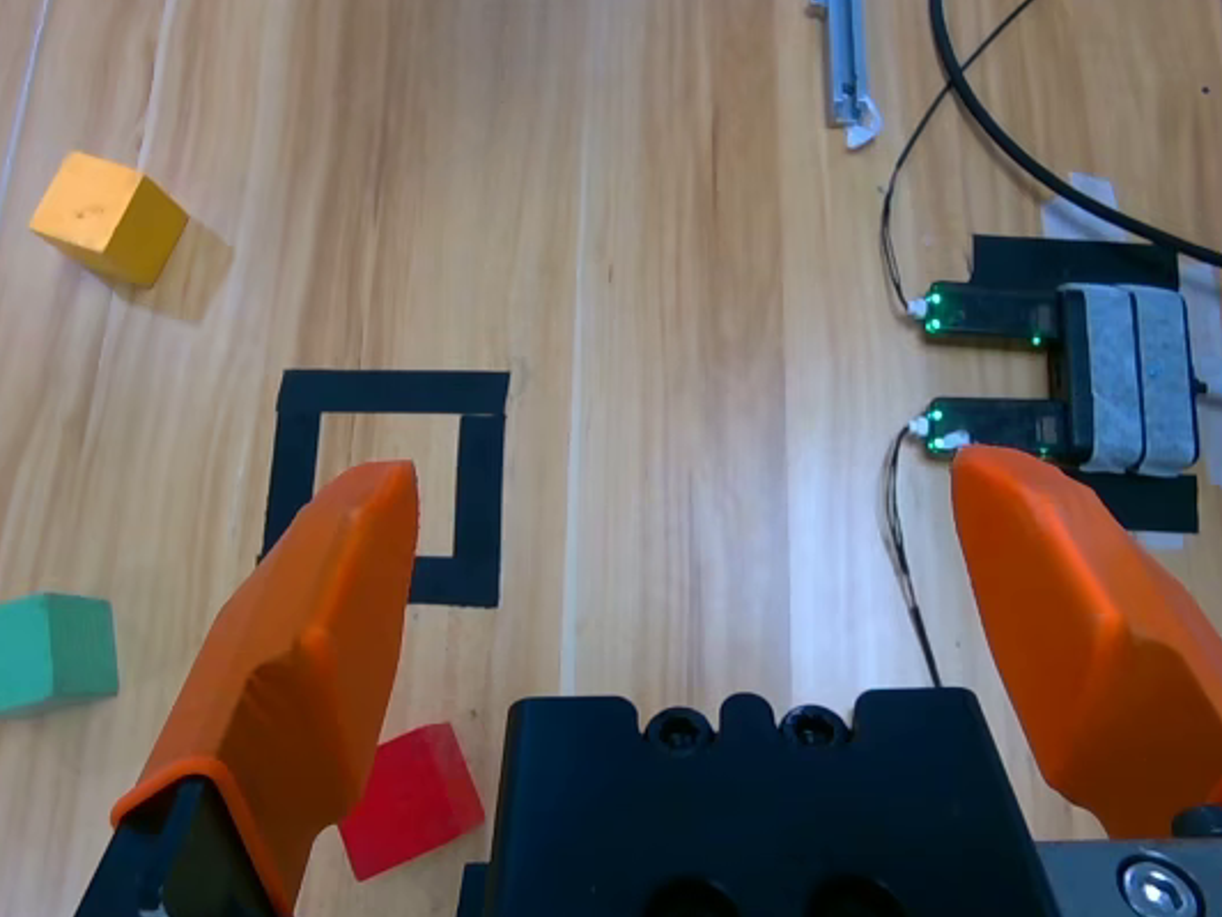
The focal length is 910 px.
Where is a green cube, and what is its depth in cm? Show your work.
Pixel: (31, 656)
Edges: (22, 597), (38, 709)
Size in pixels = √((38 − 22)² + (709 − 597)²) = 113 px
Real size ≈ 4.2 cm
Distance = focal length × real size ÷ size in pixels = 910 × 4.2 ÷ 113 = 33.8 cm
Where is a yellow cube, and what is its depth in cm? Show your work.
Pixel: (109, 217)
Edges: (85, 264), (138, 170)
Size in pixels = √((138 − 85)² + (264 − 170)²) = 108 px
Real size ≈ 4.7 cm
Distance = focal length × real size ÷ size in pixels = 910 × 4.7 ÷ 108 = 39.6 cm
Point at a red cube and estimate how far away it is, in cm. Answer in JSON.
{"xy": [412, 798], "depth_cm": 31.4}
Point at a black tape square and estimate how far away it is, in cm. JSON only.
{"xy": [481, 495], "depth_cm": 38.3}
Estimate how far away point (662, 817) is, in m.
0.071
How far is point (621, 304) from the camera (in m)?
0.402
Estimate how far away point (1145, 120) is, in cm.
41.0
